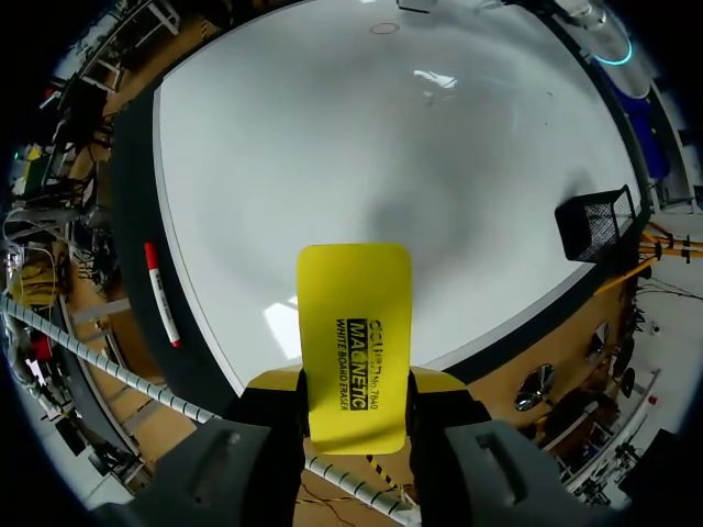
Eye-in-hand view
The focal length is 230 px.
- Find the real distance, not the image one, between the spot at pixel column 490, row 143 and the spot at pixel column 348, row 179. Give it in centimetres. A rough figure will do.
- 17 cm
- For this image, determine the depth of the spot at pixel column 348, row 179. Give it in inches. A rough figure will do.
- 8 in
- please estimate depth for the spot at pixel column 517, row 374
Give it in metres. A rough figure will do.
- 1.06 m
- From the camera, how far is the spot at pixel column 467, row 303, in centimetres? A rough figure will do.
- 22 cm
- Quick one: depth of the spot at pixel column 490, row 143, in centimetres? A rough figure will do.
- 20 cm
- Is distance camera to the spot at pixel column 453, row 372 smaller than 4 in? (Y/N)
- N
